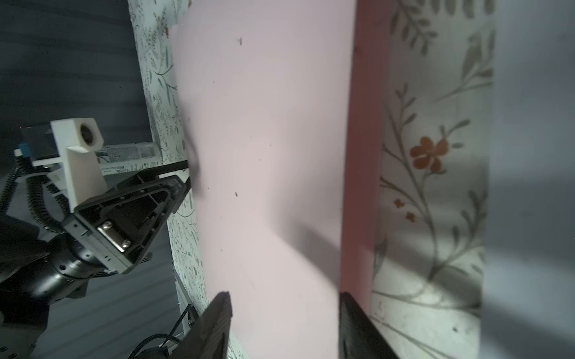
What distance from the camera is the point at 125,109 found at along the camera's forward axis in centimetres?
55.1

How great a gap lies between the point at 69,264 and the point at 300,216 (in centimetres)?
25.6

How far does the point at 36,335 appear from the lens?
0.222 m

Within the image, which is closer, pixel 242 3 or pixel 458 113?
pixel 458 113

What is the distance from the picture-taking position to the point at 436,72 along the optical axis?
0.251ft

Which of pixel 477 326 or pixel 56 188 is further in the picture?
pixel 56 188

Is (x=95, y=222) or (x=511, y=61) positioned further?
(x=95, y=222)

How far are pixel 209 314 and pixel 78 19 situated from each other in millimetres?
693

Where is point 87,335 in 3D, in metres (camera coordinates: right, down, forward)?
(-0.554, 0.407, 0.594)

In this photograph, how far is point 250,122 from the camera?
121 millimetres

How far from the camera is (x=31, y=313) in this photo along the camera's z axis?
0.721 ft

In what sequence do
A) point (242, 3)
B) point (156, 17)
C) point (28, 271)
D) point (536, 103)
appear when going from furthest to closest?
point (156, 17) → point (28, 271) → point (242, 3) → point (536, 103)

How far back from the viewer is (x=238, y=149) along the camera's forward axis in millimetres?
141

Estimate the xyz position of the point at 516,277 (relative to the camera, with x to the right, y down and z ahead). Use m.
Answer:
(0.072, 0.029, 0.070)

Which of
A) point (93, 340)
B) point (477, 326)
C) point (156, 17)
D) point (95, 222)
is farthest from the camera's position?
point (93, 340)

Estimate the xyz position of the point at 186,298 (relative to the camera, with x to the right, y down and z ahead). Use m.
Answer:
(-0.274, 0.301, 0.585)

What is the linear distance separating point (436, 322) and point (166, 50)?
40.9 centimetres

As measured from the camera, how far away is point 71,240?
215 mm

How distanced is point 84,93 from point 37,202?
42.3 centimetres

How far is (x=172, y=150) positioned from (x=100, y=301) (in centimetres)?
51.2

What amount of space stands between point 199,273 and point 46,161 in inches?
11.57

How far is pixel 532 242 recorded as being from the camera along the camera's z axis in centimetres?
6.6

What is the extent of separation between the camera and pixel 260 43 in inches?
3.98
